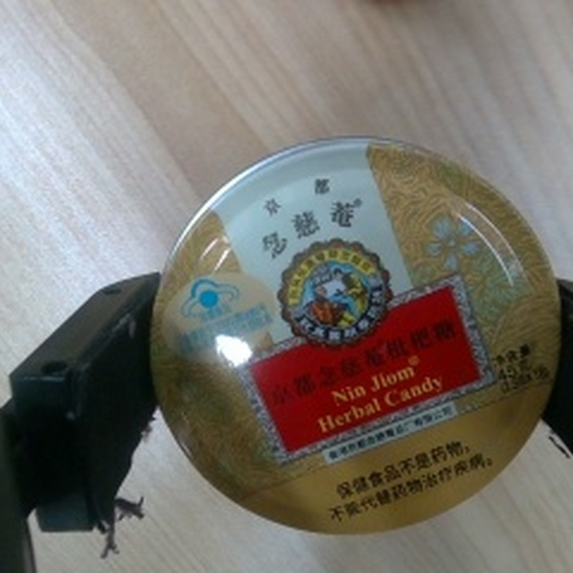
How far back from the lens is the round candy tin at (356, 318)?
Approx. 0.079 m
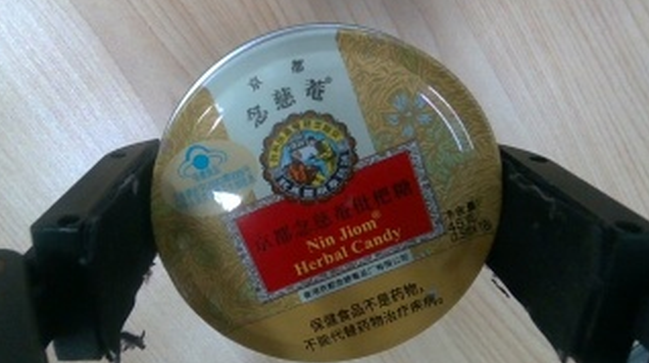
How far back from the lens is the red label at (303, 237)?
Approx. 0.082 m
